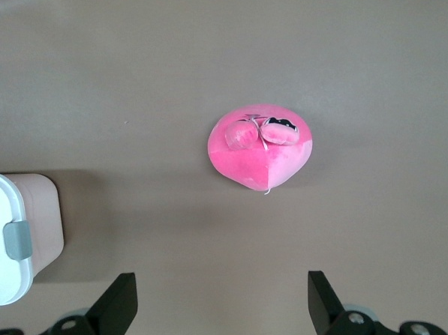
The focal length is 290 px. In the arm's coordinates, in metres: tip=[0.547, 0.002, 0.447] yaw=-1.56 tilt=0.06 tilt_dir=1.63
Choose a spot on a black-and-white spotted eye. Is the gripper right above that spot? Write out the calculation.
Black-and-white spotted eye: at (272, 120)
Going straight down, the gripper lands at: (245, 181)
Offset right in the image ≈ 0.044 m
Offset up in the image ≈ 0.102 m
Image right, in the arm's axes = (cos(yaw), sin(yaw)) = (cos(-1.56), sin(-1.56)) = (0.011, -1.000)
Image up, in the arm's axes = (-sin(yaw), cos(yaw)) = (1.000, 0.011)
Move = offset right × image right + offset up × image up = 0.044 × (0.011, -1.000) + 0.102 × (1.000, 0.011) = (0.102, -0.043) m
New position = tip + move = (0.547, 0.002) + (0.102, -0.043) = (0.649, -0.041) m
Distance to move = √(0.102² + (-0.043)²) = 0.111 m
Lined up (within 0.02 m)? 0.111 ≥ 0.02, so no
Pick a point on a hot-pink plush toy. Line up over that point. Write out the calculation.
Hot-pink plush toy: at (259, 142)
Going straight down, the gripper lands at: (245, 181)
Offset right in the image ≈ 0.024 m
Offset up in the image ≈ 0.068 m
Image right, in the arm's axes = (cos(yaw), sin(yaw)) = (cos(-1.56), sin(-1.56)) = (0.011, -1.000)
Image up, in the arm's axes = (-sin(yaw), cos(yaw)) = (1.000, 0.011)
Move = offset right × image right + offset up × image up = 0.024 × (0.011, -1.000) + 0.068 × (1.000, 0.011) = (0.068, -0.023) m
New position = tip + move = (0.547, 0.002) + (0.068, -0.023) = (0.615, -0.021) m
Distance to move = √(0.068² + (-0.023)²) = 0.072 m
Lined up before the move (within 0.02 m)? 0.072 ≥ 0.02, so no
